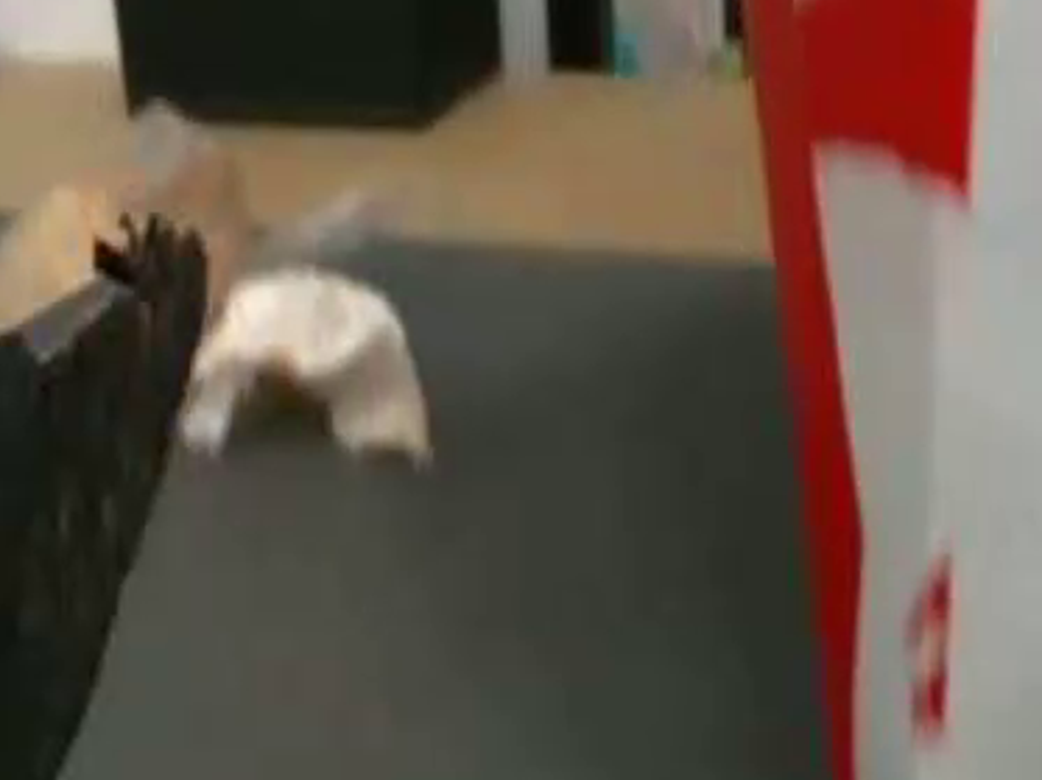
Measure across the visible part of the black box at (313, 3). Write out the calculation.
Real size ~ 22.6 cm
Opposite edges: (117, 8), (497, 0)
Apparent size = sqrt((497 - 117)**2 + (8 - 0)**2) = 380 px
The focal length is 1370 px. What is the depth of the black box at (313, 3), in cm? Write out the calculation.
Distance = focal length * real size / apparent size = 1370 * 22.6 / 380 = 81.5 cm
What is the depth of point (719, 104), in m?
0.775
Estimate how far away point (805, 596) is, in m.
0.391
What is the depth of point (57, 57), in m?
0.996
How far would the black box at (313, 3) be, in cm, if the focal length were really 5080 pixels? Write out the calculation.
Distance = focal length * real size / apparent size = 5080 * 22.6 / 380 = 302.1 cm
